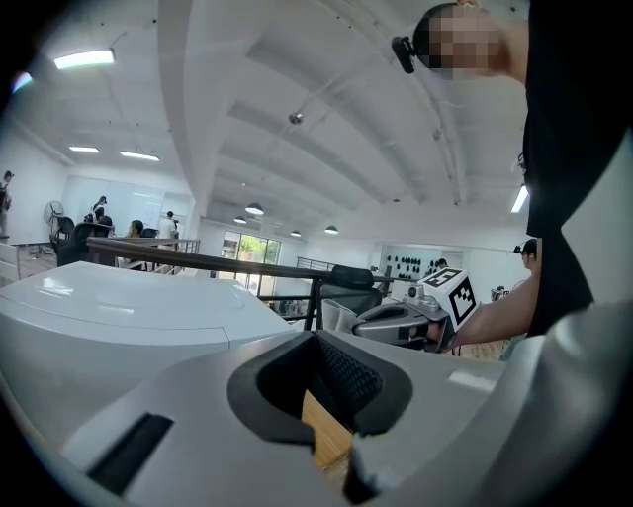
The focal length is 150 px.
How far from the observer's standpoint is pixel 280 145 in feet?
9.19

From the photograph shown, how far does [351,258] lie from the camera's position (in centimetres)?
571.7

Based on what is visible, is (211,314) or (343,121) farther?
(343,121)

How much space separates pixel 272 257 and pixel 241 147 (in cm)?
380.5

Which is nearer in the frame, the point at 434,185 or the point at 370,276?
the point at 370,276

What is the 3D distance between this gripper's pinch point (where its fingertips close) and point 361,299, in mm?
1103

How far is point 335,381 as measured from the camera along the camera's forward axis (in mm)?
70

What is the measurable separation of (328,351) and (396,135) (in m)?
3.43

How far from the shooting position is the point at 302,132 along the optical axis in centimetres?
247.6

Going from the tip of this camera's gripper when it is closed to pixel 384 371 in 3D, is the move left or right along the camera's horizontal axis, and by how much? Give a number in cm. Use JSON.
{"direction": "right", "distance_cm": 2.0}

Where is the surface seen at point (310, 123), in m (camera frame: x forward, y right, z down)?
(2.245, -0.102, -2.435)

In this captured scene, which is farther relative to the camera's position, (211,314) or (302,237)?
(302,237)

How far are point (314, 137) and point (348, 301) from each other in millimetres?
3129

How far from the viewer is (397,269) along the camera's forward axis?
5.42 meters

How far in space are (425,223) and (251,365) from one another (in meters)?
6.04

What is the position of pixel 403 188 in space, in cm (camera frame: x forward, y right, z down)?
(375.1, 251.7, -190.4)

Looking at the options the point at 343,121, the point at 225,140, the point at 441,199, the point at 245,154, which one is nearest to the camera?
the point at 343,121

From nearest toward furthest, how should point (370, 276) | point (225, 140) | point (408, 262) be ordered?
point (370, 276)
point (225, 140)
point (408, 262)

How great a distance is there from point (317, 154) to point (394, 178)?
2065 mm

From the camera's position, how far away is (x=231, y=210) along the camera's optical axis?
4976 millimetres

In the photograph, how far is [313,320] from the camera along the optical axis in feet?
4.13

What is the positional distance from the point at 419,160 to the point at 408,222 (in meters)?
2.60

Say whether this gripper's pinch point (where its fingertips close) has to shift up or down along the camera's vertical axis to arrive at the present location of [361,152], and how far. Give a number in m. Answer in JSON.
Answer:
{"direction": "up", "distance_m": 2.269}

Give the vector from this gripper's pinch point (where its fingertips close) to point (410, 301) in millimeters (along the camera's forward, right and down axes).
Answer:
(118, 157, 28)

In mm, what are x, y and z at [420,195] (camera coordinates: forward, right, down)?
(3819, 3188, -1794)

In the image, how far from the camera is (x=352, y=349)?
7.1 cm

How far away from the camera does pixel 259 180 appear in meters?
4.06
